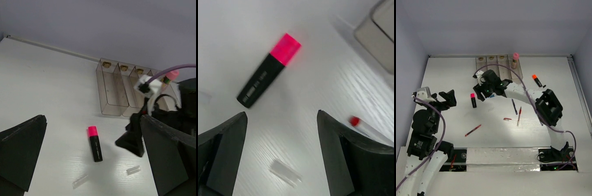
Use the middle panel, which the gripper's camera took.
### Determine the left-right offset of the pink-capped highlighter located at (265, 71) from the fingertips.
It comes to 2.2 centimeters to the left.

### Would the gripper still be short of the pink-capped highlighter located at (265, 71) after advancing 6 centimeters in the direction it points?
Yes.

